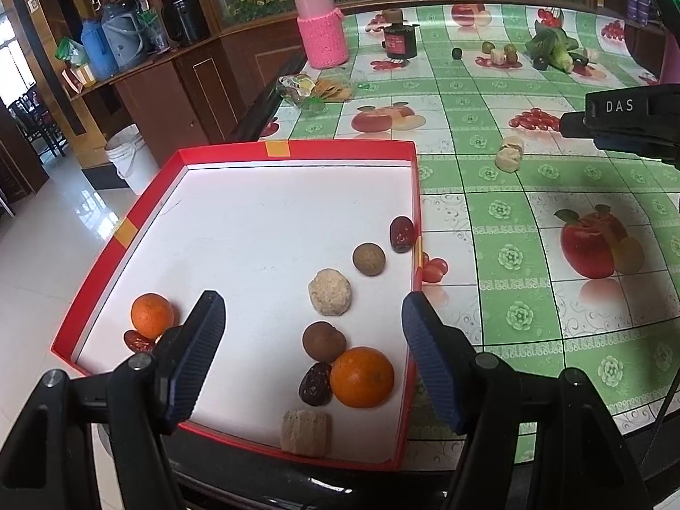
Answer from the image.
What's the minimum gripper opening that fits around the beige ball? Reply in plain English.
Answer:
Roughly 2.7 centimetres.
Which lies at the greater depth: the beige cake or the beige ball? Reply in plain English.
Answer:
The beige ball, by depth.
